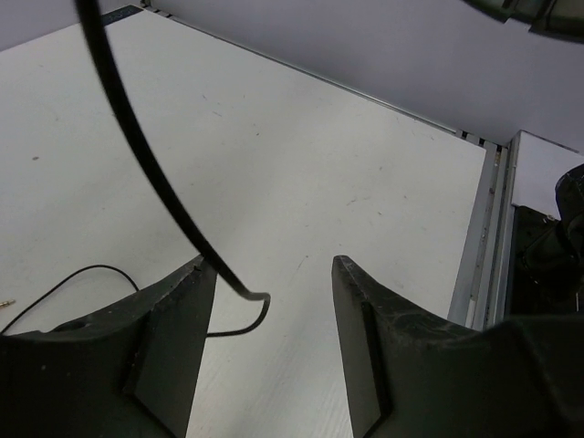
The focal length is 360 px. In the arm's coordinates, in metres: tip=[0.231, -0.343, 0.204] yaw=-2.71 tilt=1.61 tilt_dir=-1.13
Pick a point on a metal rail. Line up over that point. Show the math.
Metal rail: pixel (484, 246)
Spot straight below the gripper: (243, 394)
Offset right in the picture ≈ 0.280 m
Offset up in the picture ≈ 0.184 m
Picture right, in the arm's axes = (cos(yaw), sin(yaw)) = (cos(-2.71), sin(-2.71)) = (-0.908, -0.418)
Picture up, in the arm's axes = (-sin(yaw), cos(yaw)) = (0.418, -0.908)
Move = offset right * picture right + offset up * picture up = 0.280 * (-0.908, -0.418) + 0.184 * (0.418, -0.908) = (-0.177, -0.284) m
Target = tip + move = (0.231, -0.343) + (-0.177, -0.284) = (0.054, -0.627) m
Length of the move = sqrt((-0.177)^2 + (-0.284)^2) = 0.335 m
Lined up to begin with (within 0.02 m)? 0.335 >= 0.02, so no
